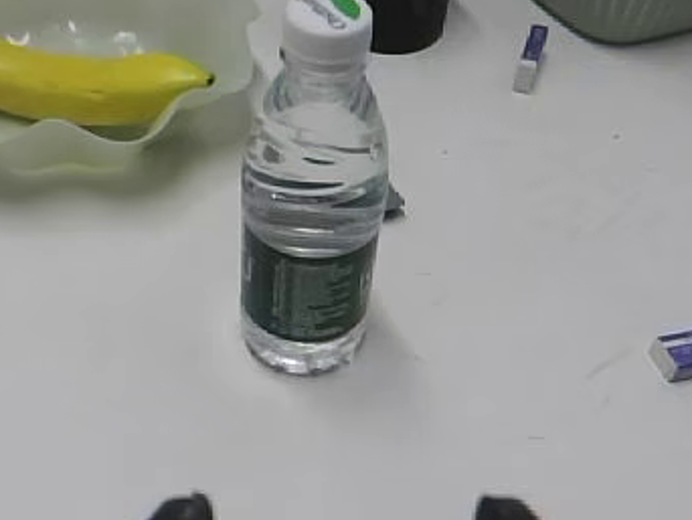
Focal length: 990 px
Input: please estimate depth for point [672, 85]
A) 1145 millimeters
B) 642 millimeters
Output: B
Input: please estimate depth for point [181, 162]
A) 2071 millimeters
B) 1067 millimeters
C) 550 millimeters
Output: C
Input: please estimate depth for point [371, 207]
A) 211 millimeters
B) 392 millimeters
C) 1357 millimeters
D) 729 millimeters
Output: B
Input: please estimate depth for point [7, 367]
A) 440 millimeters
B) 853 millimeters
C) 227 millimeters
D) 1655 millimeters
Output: A
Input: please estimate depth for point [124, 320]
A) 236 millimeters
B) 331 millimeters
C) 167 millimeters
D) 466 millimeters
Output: D
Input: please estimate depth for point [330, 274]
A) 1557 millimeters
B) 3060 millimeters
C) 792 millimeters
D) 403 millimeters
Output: D
